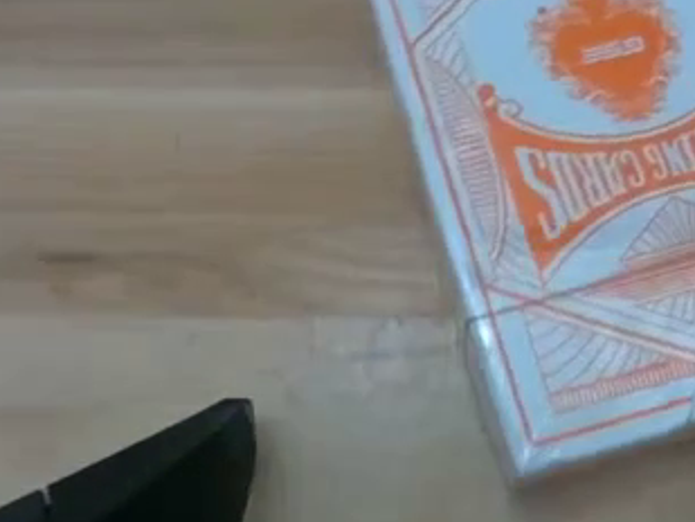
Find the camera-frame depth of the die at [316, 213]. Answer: There isn't a die in this view.
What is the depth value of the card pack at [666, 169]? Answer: 0.090 m.
